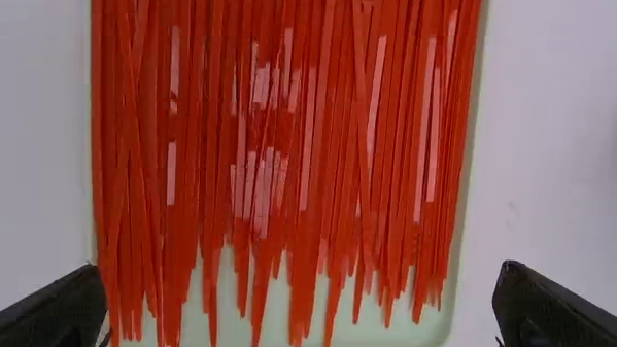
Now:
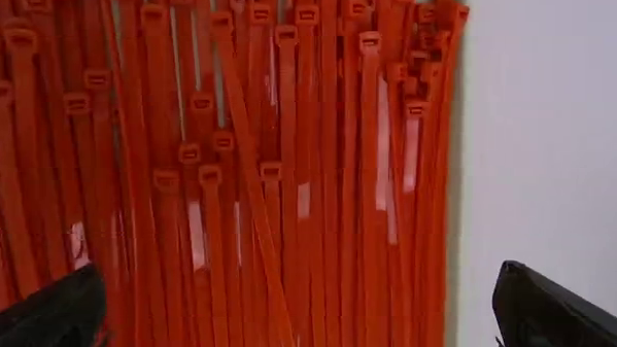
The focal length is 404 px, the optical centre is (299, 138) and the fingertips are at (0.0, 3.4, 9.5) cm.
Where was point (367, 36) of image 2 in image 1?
out of view
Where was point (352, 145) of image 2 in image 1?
out of view
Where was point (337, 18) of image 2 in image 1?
out of view
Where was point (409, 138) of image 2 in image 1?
out of view
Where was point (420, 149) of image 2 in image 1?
[462, 1]
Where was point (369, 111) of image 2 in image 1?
out of view
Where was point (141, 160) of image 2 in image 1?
out of view
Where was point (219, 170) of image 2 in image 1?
out of view
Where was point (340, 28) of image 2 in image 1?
out of view
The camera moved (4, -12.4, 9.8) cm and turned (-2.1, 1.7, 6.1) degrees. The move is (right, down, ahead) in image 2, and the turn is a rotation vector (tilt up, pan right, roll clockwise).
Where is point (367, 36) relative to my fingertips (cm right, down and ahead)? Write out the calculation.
In image 1: out of view, so can't triangulate
Depth by eye ≈ 16.3 cm
Right of the camera = (x - centre x) × depth / focal length = (367 - 299) × 16.3 / 404 = 2.7 cm
Down from the camera = (y - centre y) × depth / focal length = (36 - 138) × 16.3 / 404 = -4.1 cm
Offset = (right, down, depth) - fingertips = (2.7, -4.1, 16.3) - (0.0, 3.4, 9.5) = (2.7, -7.5, 6.8) cm
Between the fingers? no
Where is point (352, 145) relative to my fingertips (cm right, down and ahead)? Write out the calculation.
In image 1: out of view, so can't triangulate
Depth by eye ≈ 17.6 cm
Right of the camera = (x - centre x) × depth / focal length = (352 - 299) × 17.6 / 404 = 2.3 cm
Down from the camera = (y - centre y) × depth / focal length = (145 - 138) × 17.6 / 404 = 0.3 cm
Offset = (right, down, depth) - fingertips = (2.3, 0.3, 17.6) - (0.0, 3.4, 9.5) = (2.3, -3.1, 8.1) cm
Between the fingers? no
